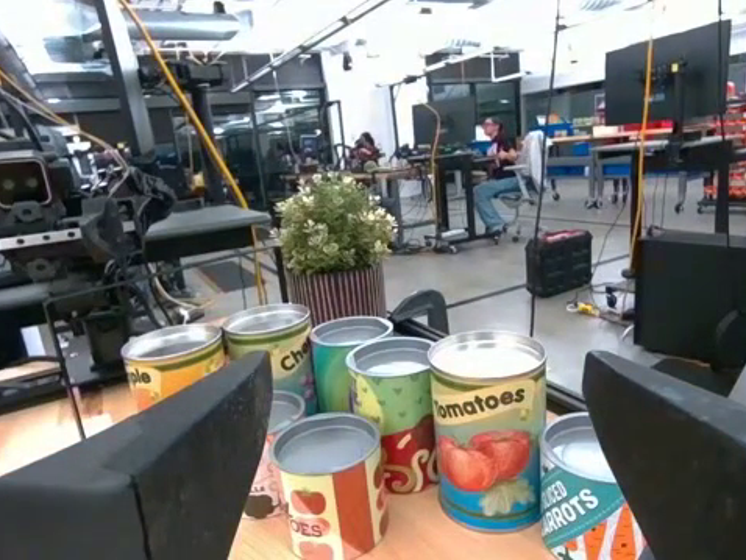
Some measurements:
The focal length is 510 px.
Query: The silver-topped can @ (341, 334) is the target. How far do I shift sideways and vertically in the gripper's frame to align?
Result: left by 0.047 m, down by 0.123 m
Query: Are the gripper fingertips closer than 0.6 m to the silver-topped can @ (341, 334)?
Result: yes
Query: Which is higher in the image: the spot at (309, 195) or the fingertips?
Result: the spot at (309, 195)
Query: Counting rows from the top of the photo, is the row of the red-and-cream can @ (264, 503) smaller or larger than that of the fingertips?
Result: larger
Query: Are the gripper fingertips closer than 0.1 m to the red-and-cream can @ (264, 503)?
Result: no
